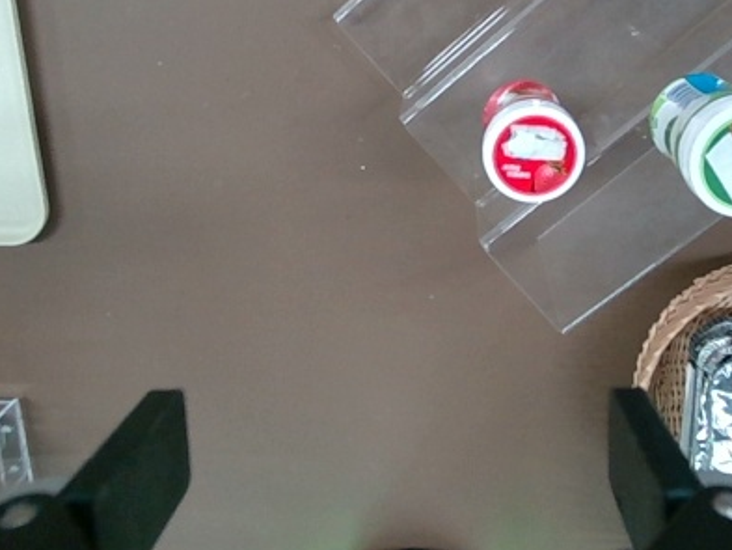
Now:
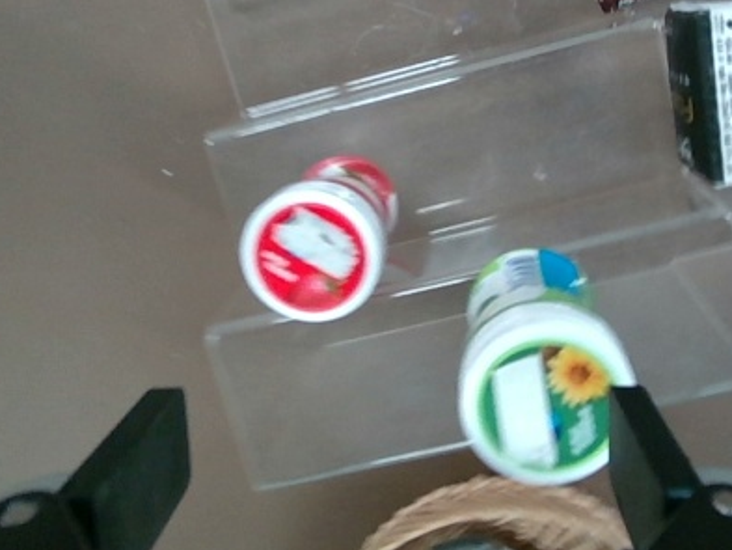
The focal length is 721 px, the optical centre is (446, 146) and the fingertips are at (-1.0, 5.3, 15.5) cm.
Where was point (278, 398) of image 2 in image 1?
[547, 265]
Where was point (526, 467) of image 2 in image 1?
out of view
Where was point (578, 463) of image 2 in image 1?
out of view
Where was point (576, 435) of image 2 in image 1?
out of view
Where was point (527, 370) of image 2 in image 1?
[727, 145]
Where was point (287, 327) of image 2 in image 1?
[537, 211]
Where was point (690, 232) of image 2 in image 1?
out of view
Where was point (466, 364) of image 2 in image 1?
[684, 163]
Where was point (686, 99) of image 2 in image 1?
out of view
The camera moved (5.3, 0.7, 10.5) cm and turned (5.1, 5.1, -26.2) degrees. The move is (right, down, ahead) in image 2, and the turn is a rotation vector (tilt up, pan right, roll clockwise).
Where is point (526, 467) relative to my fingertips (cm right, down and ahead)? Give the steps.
In image 1: out of view, so can't triangulate
Estimated depth ≈ 22.3 cm
Right of the camera = (x − centre x) × depth ÷ focal length = (526 − 446) × 22.3 ÷ 721 = 2.5 cm
Down from the camera = (y − centre y) × depth ÷ focal length = (467 − 146) × 22.3 ÷ 721 = 9.9 cm
From the fingertips = (right, down, depth) − fingertips = (2.5, 9.9, 22.3) − (-1.0, 5.3, 15.5) = (3.5, 4.6, 6.8) cm
Would the fingertips close on that exact spot? no
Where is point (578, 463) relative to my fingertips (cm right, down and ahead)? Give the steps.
In image 1: out of view, so can't triangulate
Estimated depth ≈ 22.1 cm
Right of the camera = (x − centre x) × depth ÷ focal length = (578 − 446) × 22.1 ÷ 721 = 4.0 cm
Down from the camera = (y − centre y) × depth ÷ focal length = (463 − 146) × 22.1 ÷ 721 = 9.7 cm
From the fingertips = (right, down, depth) − fingertips = (4.0, 9.7, 22.1) − (-1.0, 5.3, 15.5) = (5.0, 4.4, 6.6) cm
Would the fingertips close on that exact spot? no
